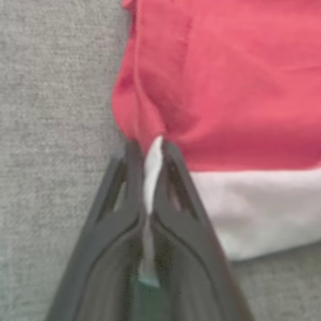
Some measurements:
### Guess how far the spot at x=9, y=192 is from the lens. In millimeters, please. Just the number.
98

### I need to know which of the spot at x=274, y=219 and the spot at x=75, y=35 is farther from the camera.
spot at x=75, y=35

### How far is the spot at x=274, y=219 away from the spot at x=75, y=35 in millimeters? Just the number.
78

